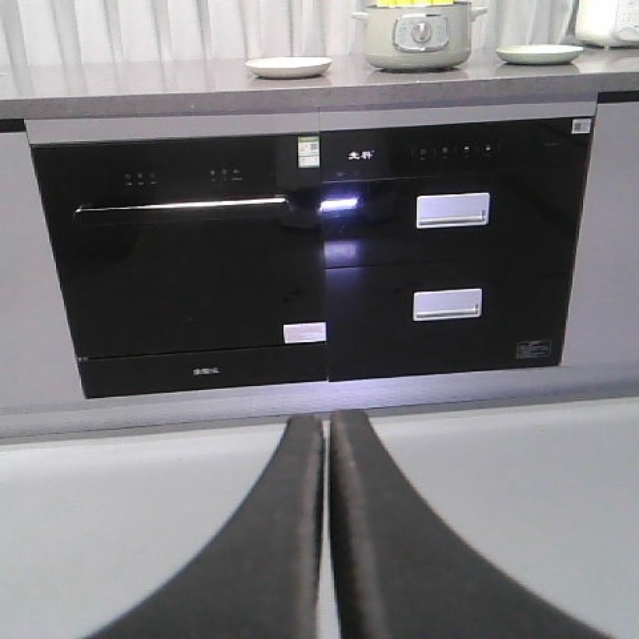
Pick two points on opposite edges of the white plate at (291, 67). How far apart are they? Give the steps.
Actual size: about 17.7 cm
Edges: (246, 67), (328, 67)
Size in pixels = 328 - 246 = 82 px
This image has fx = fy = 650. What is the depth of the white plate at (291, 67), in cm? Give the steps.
Depth = focal length * actual size / size in pixels = 650 * 17.7 / 82 = 140.3 cm
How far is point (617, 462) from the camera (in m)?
1.463
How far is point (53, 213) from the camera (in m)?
1.375
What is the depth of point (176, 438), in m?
1.596
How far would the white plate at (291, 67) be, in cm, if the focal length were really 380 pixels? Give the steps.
Depth = focal length * actual size / size in pixels = 380 * 17.7 / 82 = 82.0 cm
